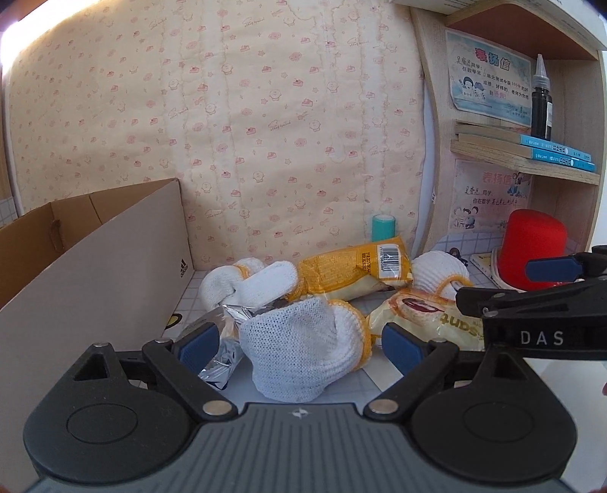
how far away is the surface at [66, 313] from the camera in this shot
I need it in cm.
~11.0 cm
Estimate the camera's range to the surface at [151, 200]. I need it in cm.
~21.7 cm
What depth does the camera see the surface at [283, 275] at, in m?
~0.215 m
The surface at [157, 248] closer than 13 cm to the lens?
no
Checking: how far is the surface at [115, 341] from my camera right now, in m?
~0.156 m
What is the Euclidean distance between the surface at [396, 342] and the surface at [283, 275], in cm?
~11.5 cm
